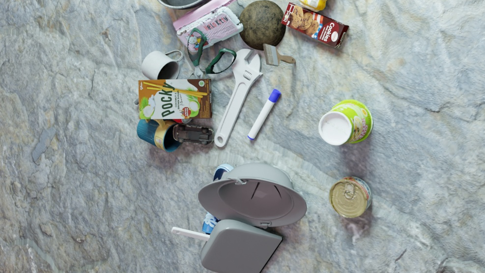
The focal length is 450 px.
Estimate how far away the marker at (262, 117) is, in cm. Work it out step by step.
Edge pixels: (278, 90), (249, 138)
Real size across the view ≈ 13.9 cm
Apparent size = √((278 − 249)² + (138 − 90)²) = 56 px
Depth = focal length × real size / apparent size = 450 × 13.9 / 56 = 111.7 cm
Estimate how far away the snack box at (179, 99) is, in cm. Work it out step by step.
Edge pixels: (137, 100), (211, 98)
Real size across the view ≈ 18.9 cm
Apparent size = √((211 − 137)² + (100 − 98)²) = 74 px
Depth = focal length × real size / apparent size = 450 × 18.9 / 74 = 114.9 cm
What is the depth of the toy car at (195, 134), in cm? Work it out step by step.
Edge pixels: (172, 132), (213, 137)
Real size across the view ≈ 11.1 cm
Apparent size = √((213 − 172)² + (137 − 132)²) = 41 px
Depth = focal length × real size / apparent size = 450 × 11.1 / 41 = 121.8 cm
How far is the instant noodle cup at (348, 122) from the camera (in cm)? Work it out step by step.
Edge pixels: (318, 123), (372, 123)
Real size across the view ≈ 11.5 cm
Apparent size = 372 − 318 = 54 px
Depth = focal length × real size / apparent size = 450 × 11.5 / 54 = 95.8 cm
